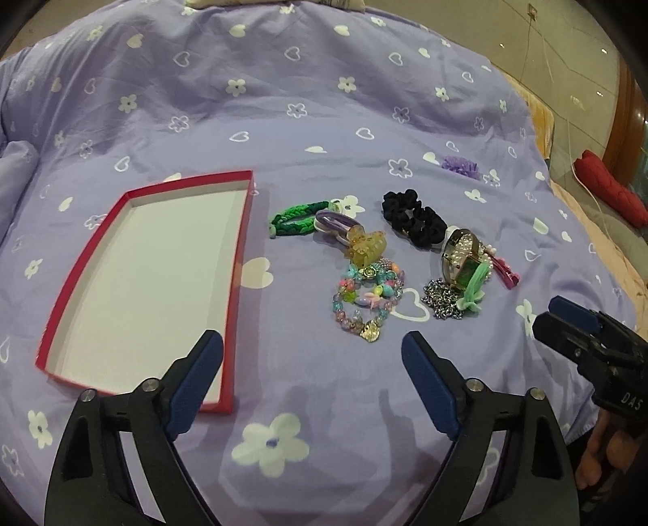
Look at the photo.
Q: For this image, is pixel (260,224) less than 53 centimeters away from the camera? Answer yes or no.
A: yes
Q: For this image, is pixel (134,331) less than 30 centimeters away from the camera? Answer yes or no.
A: yes
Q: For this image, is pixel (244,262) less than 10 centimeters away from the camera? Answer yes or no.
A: no
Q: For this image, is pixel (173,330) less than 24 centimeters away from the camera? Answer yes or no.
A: yes
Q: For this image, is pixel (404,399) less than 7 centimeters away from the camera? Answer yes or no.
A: no
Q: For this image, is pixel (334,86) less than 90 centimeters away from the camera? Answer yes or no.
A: yes
